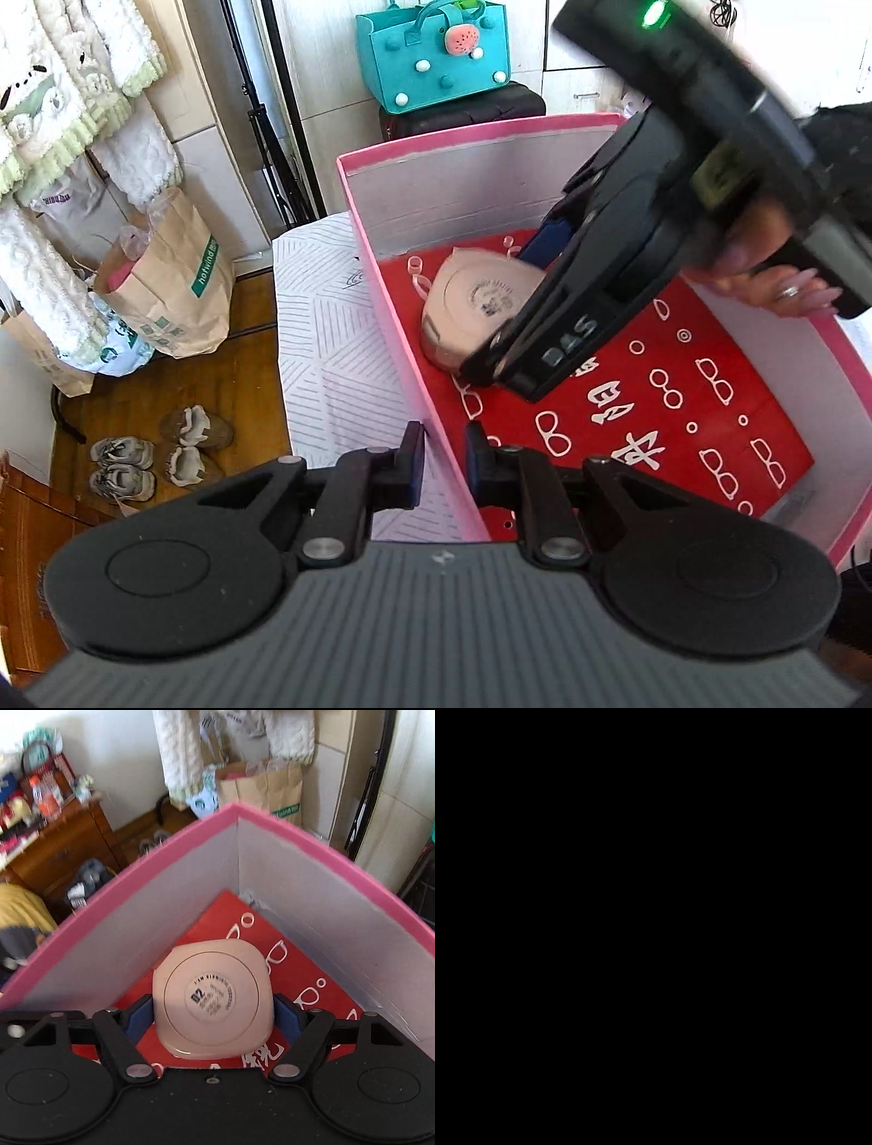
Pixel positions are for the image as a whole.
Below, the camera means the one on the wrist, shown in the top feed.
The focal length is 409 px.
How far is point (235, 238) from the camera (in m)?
1.086
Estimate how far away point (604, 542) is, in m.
0.071
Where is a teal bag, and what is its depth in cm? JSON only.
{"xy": [437, 55], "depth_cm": 65.3}
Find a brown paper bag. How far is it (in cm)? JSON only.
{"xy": [174, 295], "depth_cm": 74.4}
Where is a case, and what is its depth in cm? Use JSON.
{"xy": [474, 311], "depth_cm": 21.1}
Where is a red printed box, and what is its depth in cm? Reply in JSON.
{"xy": [708, 392], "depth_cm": 20.8}
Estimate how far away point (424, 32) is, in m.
0.603
